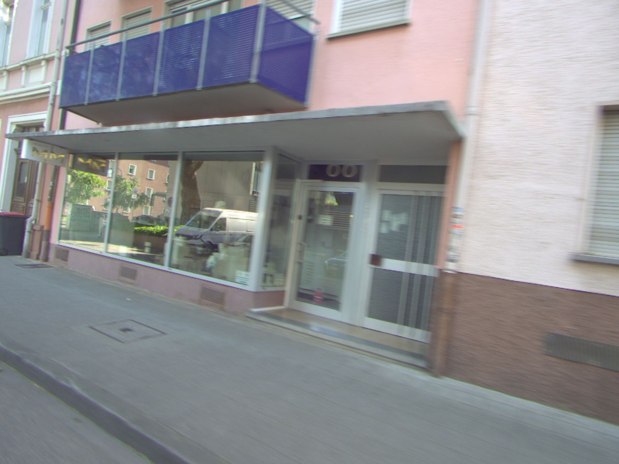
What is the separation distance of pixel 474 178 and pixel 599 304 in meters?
1.69

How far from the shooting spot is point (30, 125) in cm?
1071

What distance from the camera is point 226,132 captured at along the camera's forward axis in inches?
214

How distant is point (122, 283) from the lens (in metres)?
7.68

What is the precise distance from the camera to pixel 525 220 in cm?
392

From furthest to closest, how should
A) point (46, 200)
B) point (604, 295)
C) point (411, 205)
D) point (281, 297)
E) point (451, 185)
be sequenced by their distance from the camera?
point (46, 200), point (281, 297), point (411, 205), point (451, 185), point (604, 295)

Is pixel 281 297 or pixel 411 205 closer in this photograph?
pixel 411 205

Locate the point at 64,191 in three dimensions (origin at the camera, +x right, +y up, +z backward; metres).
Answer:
(-5.73, 0.89, -9.17)

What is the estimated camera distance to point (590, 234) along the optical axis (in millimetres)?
3709

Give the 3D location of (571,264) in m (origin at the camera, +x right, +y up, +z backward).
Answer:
(2.59, -0.31, -3.67)

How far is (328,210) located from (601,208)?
6.43 metres

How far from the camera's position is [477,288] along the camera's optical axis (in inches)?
160

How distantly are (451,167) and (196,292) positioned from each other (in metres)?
4.47

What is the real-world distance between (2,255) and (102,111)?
5.20 metres

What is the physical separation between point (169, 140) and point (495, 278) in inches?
210

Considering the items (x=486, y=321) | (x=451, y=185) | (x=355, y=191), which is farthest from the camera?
(x=355, y=191)

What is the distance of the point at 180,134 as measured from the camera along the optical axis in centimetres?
595

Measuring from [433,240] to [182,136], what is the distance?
408 cm

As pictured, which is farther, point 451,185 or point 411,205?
point 411,205

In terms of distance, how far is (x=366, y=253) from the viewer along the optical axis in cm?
573

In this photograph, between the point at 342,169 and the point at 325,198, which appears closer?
the point at 342,169

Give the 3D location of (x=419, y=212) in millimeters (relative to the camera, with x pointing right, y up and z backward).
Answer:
(1548, 264, -5297)

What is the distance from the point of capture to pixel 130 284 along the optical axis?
7535 millimetres
